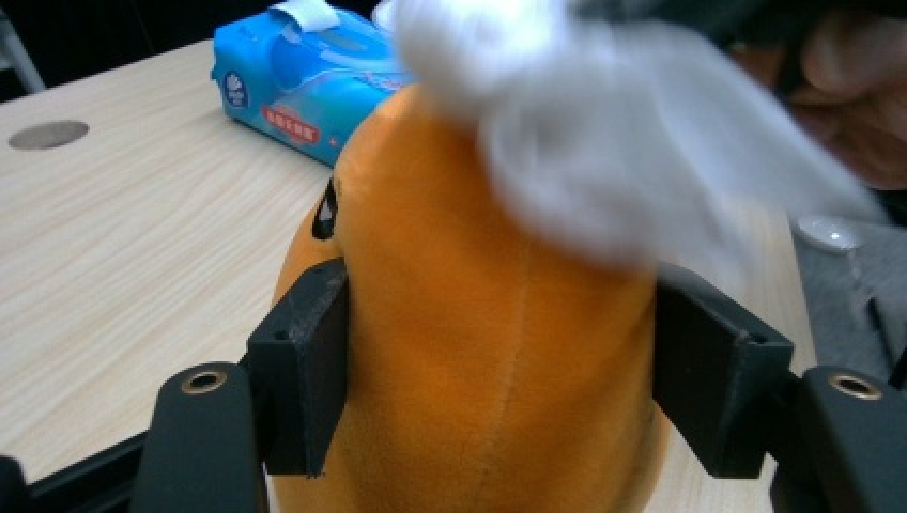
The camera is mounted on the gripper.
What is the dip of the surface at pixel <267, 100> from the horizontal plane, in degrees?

83°

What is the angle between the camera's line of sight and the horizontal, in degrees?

41°

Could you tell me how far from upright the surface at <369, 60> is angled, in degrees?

83°

